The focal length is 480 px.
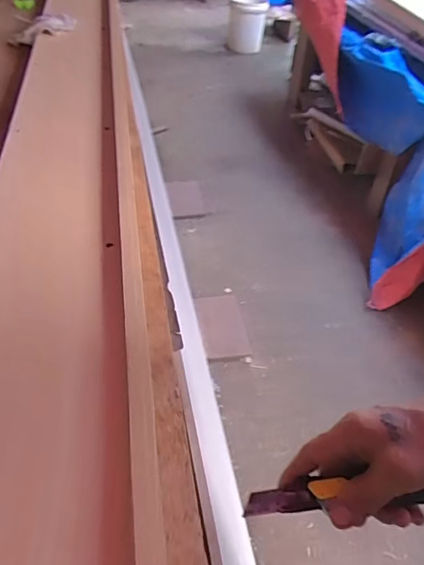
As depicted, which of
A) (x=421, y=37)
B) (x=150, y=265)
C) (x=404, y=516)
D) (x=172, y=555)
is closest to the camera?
(x=404, y=516)

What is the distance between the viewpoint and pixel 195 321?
1661mm

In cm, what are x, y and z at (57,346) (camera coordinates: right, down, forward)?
(-17.0, 7.0, 53.5)

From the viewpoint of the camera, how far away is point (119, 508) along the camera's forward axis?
39.2 cm

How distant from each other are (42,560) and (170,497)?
10.9 centimetres

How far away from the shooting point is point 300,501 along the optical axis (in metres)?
0.36

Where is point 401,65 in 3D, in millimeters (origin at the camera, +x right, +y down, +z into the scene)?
(822, -941, 1999)

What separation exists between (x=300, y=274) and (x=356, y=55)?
104.2cm

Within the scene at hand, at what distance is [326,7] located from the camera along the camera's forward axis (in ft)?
7.62

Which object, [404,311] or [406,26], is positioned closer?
[404,311]

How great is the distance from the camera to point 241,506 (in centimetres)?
125.0

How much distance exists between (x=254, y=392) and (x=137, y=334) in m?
1.08

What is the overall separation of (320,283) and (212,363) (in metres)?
0.73

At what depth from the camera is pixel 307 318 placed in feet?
5.75

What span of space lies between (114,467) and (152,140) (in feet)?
8.34

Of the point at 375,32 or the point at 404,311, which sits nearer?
the point at 404,311

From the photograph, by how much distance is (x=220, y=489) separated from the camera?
126.7cm

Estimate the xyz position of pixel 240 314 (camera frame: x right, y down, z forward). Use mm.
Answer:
(107, 118, 1742)

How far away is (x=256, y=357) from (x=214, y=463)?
0.40 metres

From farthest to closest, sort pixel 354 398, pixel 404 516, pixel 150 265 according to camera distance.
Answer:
pixel 354 398, pixel 150 265, pixel 404 516

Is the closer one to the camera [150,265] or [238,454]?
[150,265]

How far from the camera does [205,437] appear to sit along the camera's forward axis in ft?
4.51

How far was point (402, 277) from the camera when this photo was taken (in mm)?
1759
